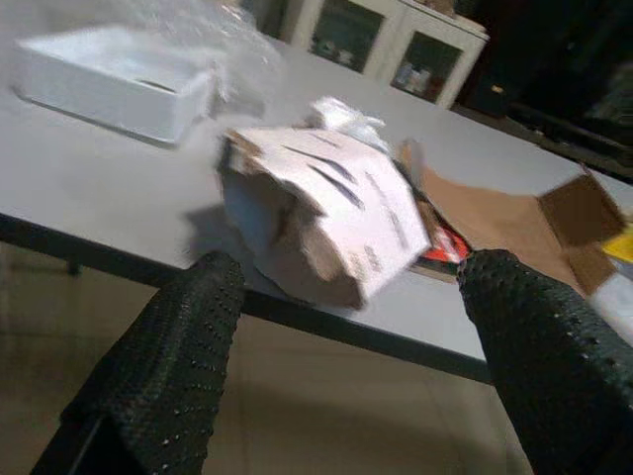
How far away from the viewer does the white carton at 326,222 sit? Measure in inches.
6.5 inches.
what depth is the point at 318,304 at
Measure in inches.
7.3 inches.
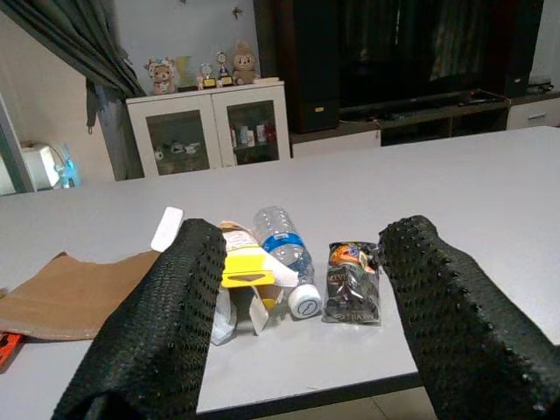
How far away from the viewer does the point at 367,262 sit? Measure in inches.
13.3 inches.
what depth is the point at 430,256 at
Measure in inches.
3.1 inches.
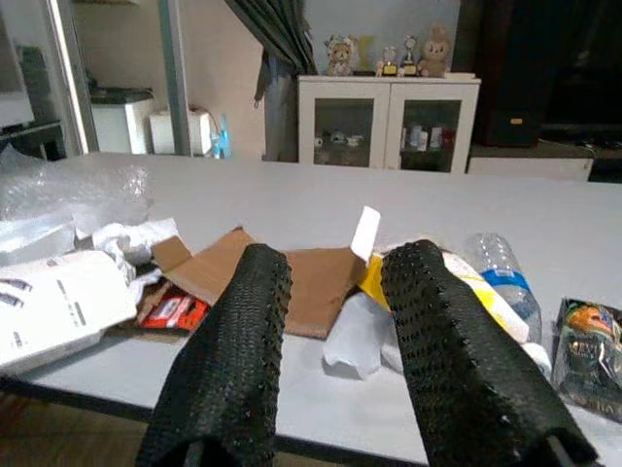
How far away from the viewer does the plastic bottle at 501,271 sit? Measure in inches.
12.9 inches.
what depth is the point at 432,348 at
Measure in inches.
2.8 inches.
